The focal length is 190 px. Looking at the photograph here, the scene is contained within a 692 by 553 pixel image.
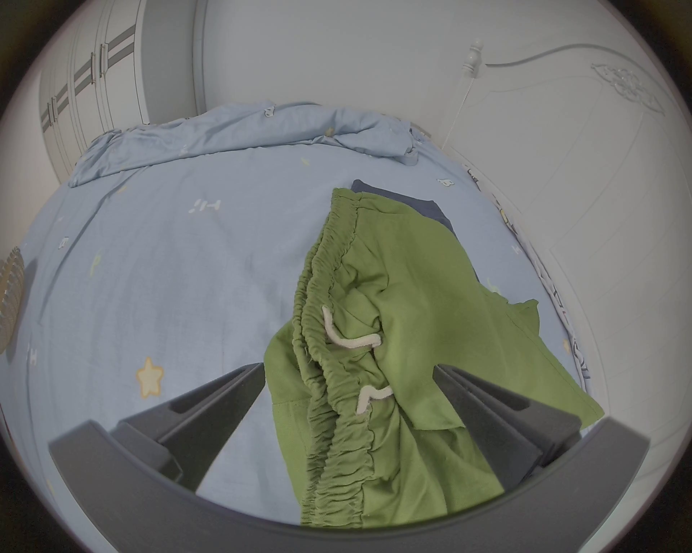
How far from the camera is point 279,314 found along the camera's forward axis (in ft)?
0.55

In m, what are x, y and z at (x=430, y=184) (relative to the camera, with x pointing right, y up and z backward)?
(0.209, 0.227, -0.411)

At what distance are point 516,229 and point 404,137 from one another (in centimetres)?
41.1

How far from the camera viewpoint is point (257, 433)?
10.7 cm

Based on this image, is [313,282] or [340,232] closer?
[313,282]

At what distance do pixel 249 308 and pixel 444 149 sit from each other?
985 millimetres

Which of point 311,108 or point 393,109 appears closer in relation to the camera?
point 311,108

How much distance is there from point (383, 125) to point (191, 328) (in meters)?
0.62

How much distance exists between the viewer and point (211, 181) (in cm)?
26.9

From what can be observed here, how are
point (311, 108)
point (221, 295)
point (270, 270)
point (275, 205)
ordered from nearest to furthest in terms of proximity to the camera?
1. point (221, 295)
2. point (270, 270)
3. point (275, 205)
4. point (311, 108)

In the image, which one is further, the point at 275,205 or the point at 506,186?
the point at 506,186

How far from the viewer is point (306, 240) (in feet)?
0.74

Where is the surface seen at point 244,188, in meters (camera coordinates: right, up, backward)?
(-0.168, 0.146, -0.268)

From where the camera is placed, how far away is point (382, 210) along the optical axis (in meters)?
0.19

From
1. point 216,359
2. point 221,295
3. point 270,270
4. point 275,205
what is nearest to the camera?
point 216,359

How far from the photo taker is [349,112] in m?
0.42

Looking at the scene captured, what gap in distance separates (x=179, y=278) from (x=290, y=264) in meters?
0.13

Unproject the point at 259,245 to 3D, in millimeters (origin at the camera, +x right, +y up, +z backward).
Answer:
(-102, 37, -207)

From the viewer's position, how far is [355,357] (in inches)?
5.23

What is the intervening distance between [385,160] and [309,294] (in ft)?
1.56

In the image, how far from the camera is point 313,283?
0.434 ft

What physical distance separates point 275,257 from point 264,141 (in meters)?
0.38

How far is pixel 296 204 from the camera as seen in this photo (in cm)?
26.4
